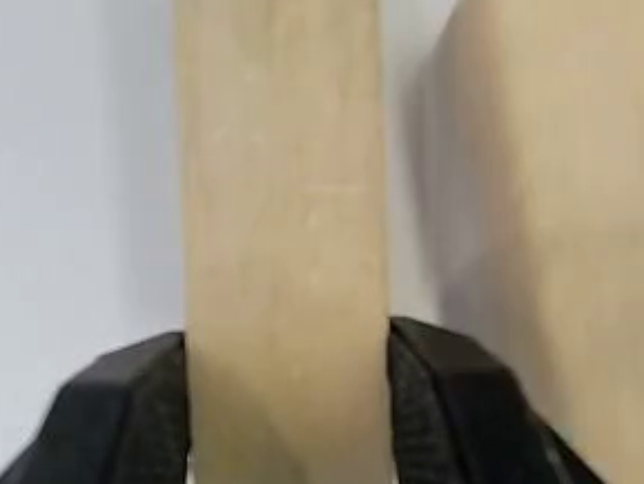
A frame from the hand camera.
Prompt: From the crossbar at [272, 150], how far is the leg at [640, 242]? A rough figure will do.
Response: Roughly 6 cm

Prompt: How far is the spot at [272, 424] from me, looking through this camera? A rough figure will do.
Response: Roughly 9 cm

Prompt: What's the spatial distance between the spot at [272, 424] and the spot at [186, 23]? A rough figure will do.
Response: Roughly 6 cm

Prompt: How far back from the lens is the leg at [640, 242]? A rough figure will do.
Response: Roughly 11 cm

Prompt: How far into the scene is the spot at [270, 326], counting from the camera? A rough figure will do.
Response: Roughly 9 cm

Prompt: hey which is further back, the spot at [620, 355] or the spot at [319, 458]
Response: The spot at [620, 355]

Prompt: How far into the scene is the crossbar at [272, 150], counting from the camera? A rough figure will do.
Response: Roughly 9 cm

